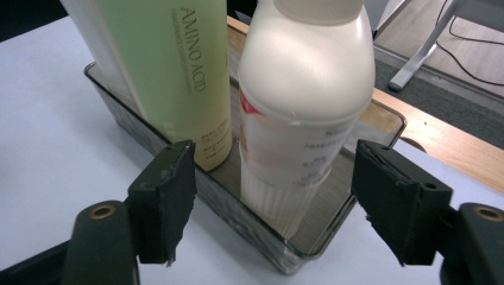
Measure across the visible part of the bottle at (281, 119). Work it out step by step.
Physical span ≈ 4.7 cm
Edges: (240, 119), (357, 119)
Apparent span = 357 - 240 = 117 px
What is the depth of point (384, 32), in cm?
158.3
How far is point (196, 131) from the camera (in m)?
0.206
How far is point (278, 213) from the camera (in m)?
0.162
